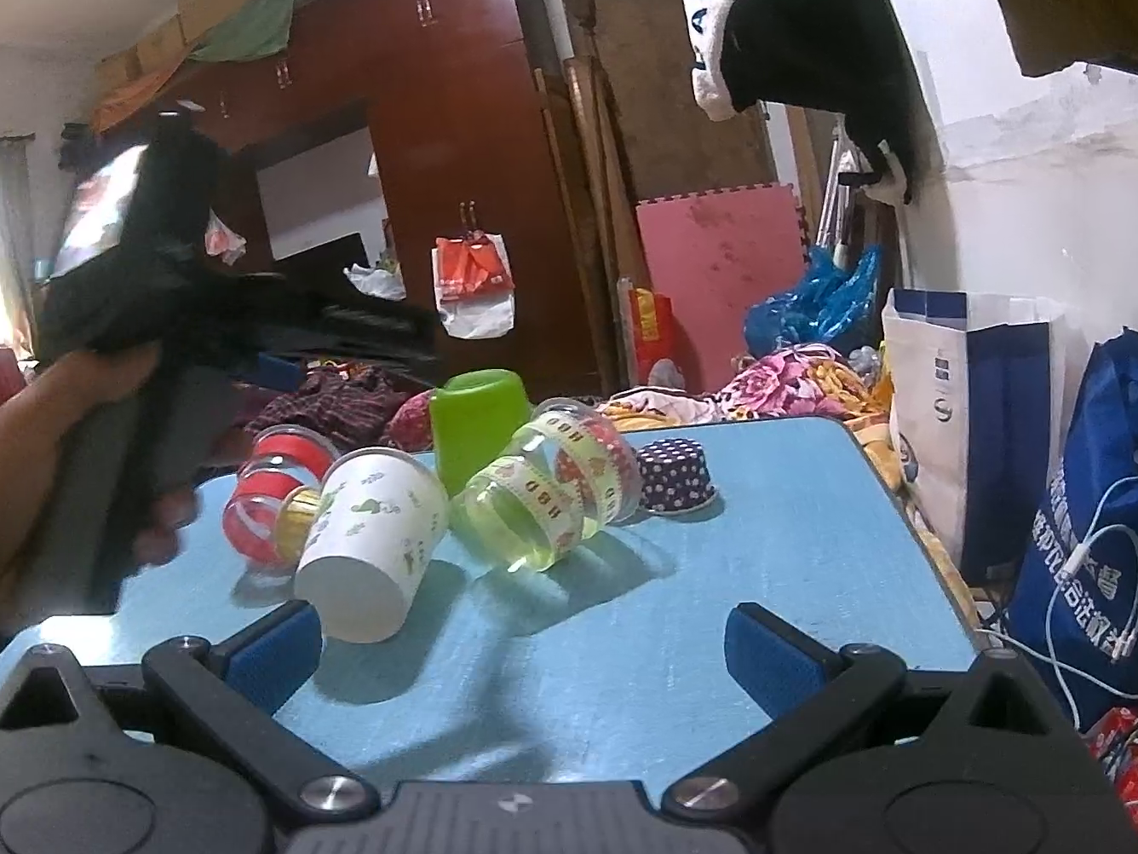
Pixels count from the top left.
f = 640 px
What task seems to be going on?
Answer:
Someone seems to be using hand-held grippers to handle or sort cups on a table.
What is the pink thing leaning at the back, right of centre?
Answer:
It looks like a pink foam floor mat with interlocking edges.
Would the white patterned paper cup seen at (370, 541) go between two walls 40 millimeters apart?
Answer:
No
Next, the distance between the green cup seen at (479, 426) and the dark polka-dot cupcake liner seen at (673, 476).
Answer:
111 millimeters
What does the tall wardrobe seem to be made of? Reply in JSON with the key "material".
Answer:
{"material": "wood"}
